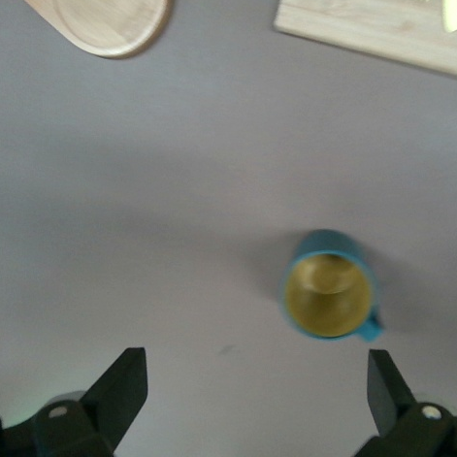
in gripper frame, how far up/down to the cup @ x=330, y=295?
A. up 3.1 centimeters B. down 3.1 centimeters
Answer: B
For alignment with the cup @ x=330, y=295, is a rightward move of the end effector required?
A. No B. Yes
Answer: B
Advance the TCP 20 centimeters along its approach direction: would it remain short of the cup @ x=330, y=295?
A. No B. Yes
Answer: B
